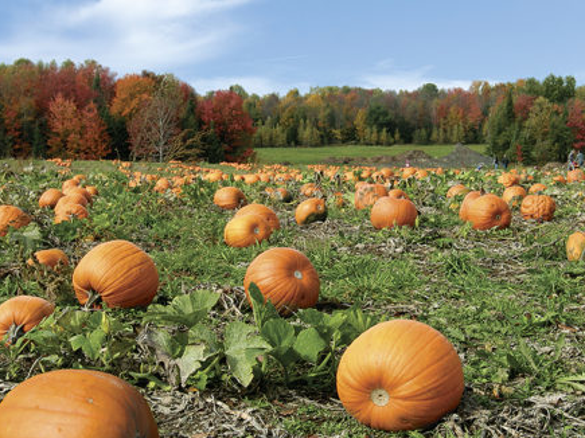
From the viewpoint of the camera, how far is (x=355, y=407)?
11.6 feet

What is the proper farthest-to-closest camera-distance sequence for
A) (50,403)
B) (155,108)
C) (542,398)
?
(155,108) → (542,398) → (50,403)

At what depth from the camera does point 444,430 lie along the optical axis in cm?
339

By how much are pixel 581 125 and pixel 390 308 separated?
6950cm

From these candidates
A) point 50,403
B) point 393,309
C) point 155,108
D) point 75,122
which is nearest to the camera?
point 50,403

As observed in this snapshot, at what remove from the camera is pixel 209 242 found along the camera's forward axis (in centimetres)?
867

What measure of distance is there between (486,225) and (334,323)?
566cm

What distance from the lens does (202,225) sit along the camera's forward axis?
31.8ft

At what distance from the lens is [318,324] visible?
3.94 metres

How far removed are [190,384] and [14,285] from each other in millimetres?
3392

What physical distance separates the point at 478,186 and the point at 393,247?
6498 mm

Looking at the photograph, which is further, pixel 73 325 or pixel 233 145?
pixel 233 145

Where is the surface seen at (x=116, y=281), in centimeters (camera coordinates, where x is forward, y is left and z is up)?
(550, 154, -55)

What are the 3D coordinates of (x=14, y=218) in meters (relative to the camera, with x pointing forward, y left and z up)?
(8.49, 3.72, 0.00)

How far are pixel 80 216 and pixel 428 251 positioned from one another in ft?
16.1

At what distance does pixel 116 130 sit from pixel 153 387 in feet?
185

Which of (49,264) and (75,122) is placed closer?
(49,264)

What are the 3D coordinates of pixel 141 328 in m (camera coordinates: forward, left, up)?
(4.48, 1.08, -0.79)

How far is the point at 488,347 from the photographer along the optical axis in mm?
4749

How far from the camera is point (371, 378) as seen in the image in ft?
11.2

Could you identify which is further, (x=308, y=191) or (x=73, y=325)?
(x=308, y=191)

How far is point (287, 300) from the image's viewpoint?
538 centimetres

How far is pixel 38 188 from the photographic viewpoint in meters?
13.4
